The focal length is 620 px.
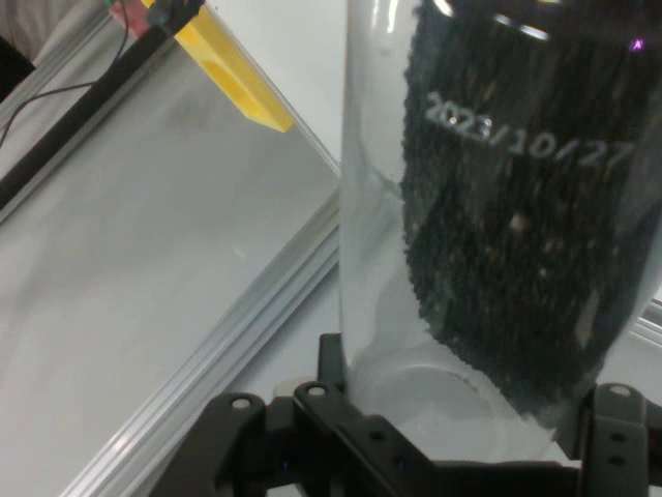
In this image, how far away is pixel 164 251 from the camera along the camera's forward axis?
118.8 centimetres

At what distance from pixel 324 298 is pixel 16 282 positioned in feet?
2.434

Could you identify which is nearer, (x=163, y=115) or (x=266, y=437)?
(x=266, y=437)

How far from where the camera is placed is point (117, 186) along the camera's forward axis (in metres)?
1.382

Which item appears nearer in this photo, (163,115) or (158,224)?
(158,224)

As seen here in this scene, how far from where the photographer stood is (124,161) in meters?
1.438

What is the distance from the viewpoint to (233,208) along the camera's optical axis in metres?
1.195

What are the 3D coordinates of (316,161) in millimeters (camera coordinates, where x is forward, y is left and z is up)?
(1183, 29, 165)

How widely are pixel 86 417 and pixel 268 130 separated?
0.647m

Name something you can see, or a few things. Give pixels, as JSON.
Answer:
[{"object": "tube", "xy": [485, 258]}]

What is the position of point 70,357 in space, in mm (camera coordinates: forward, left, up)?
(1093, 451, -191)

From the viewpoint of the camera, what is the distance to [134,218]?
4.216ft

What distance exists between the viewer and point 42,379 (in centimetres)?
108.6

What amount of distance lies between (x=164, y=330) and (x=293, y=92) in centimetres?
53.6

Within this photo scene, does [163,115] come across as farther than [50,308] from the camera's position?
Yes

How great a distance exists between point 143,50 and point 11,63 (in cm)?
192.6

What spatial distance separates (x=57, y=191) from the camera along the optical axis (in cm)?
147.4

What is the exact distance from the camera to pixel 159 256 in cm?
118.3
